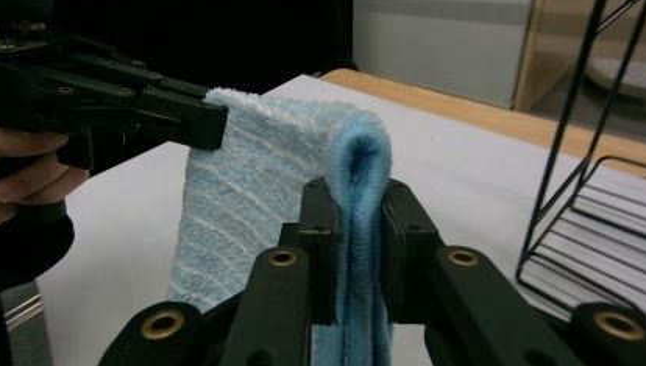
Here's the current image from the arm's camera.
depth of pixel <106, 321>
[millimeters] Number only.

303

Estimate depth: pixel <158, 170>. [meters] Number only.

0.490

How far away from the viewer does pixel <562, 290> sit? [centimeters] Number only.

25.9

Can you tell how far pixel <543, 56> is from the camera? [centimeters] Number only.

132.2

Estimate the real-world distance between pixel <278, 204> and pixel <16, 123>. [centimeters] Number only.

12.3

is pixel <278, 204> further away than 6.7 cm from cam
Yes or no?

Yes

